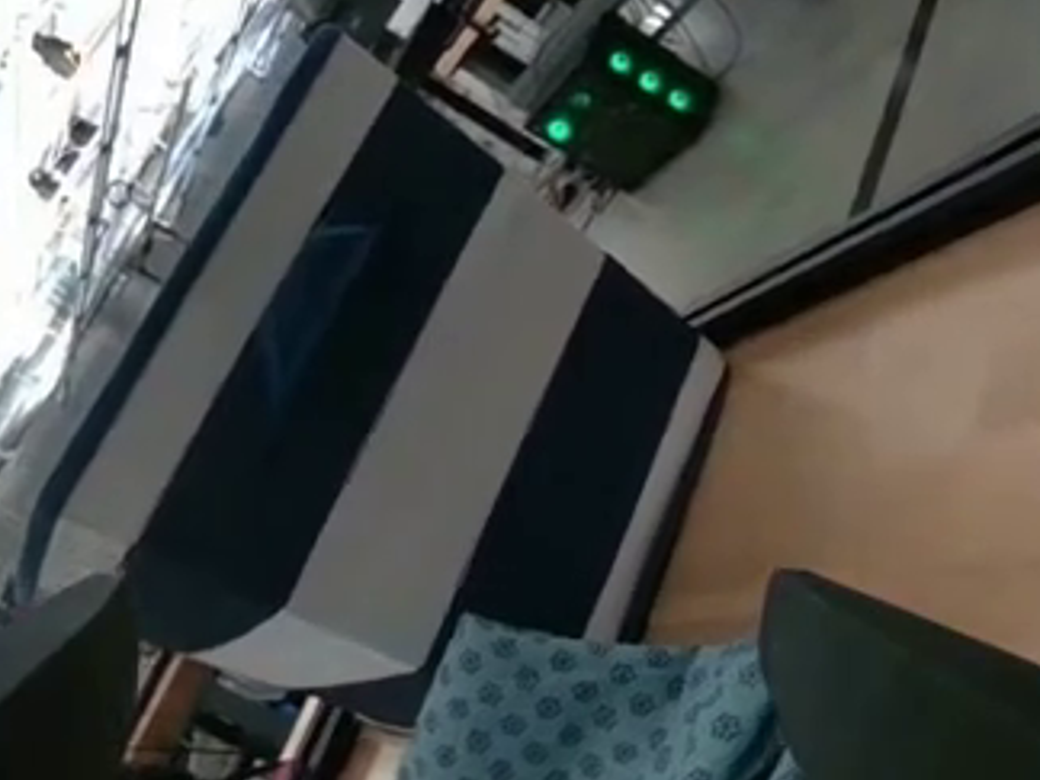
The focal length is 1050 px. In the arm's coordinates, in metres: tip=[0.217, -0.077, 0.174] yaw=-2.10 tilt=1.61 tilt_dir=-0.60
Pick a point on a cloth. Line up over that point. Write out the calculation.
Cloth: at (595, 762)
Spot straight below the gripper: right of the picture
Gap right in the picture: about -0.115 m
Gap up in the picture: about 0.246 m
Picture right, in the arm's axes = (cos(yaw), sin(yaw)) = (cos(-2.10), sin(-2.10)) = (-0.505, -0.863)
Picture up, in the arm's axes = (-sin(yaw), cos(yaw)) = (0.863, -0.505)
Move = gap right * picture right + gap up * picture up = -0.115 * (-0.505, -0.863) + 0.246 * (0.863, -0.505) = (0.270, -0.025) m
Target = tip + move = (0.217, -0.077) + (0.270, -0.025) = (0.487, -0.102) m
Distance to move = sqrt(0.270^2 + (-0.025)^2) = 0.271 m
Lined up before moving (within 0.02 m)? 0.271 >= 0.02, so no
